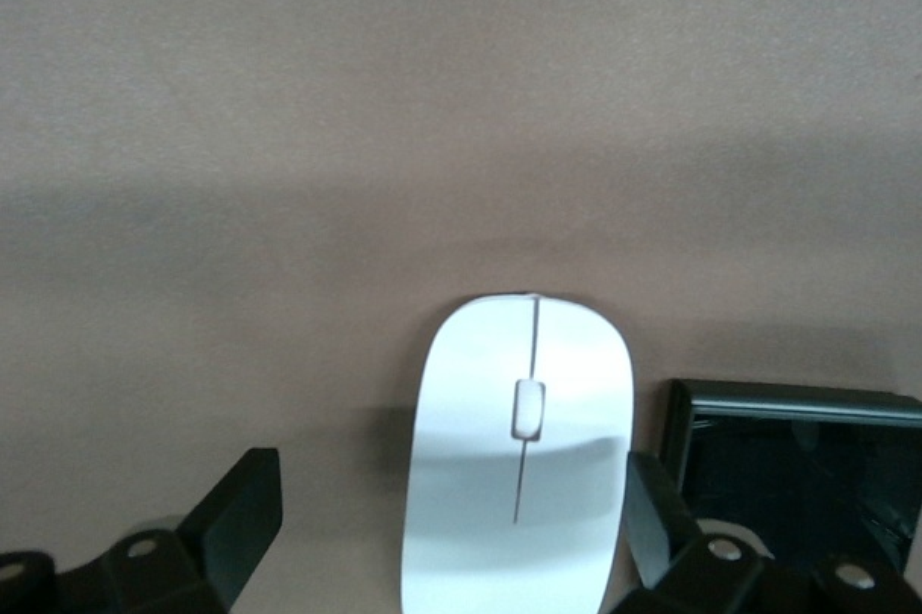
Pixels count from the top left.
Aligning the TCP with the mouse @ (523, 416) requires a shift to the right.
